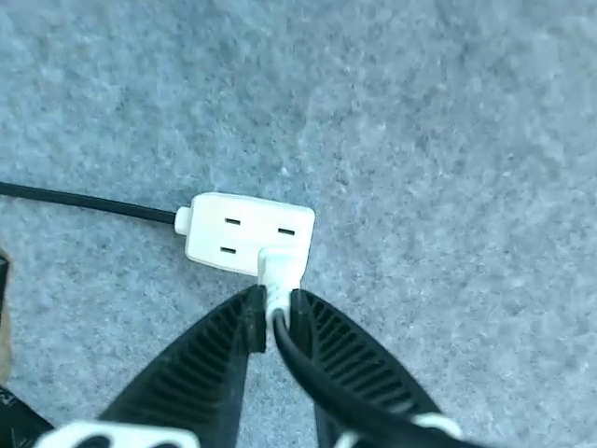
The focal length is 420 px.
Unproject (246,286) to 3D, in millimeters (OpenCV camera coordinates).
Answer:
(-28, 28, 191)

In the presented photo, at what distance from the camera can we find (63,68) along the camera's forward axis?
0.565 feet

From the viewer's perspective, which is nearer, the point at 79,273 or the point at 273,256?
the point at 273,256

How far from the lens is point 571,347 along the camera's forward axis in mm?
199

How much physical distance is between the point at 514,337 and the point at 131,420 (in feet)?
0.580

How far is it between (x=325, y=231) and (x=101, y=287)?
10.3 centimetres

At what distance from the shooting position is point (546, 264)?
191 mm

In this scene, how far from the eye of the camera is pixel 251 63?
0.174 metres

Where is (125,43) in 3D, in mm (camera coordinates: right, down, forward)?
(-74, -73, 171)

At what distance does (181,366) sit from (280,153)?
10.9 cm

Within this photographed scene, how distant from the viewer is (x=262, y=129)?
178 millimetres

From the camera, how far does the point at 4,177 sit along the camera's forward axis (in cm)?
18.0

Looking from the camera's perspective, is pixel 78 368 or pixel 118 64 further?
pixel 78 368

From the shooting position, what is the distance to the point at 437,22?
0.173 m

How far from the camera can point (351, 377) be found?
9.1cm

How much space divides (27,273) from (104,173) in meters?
0.058
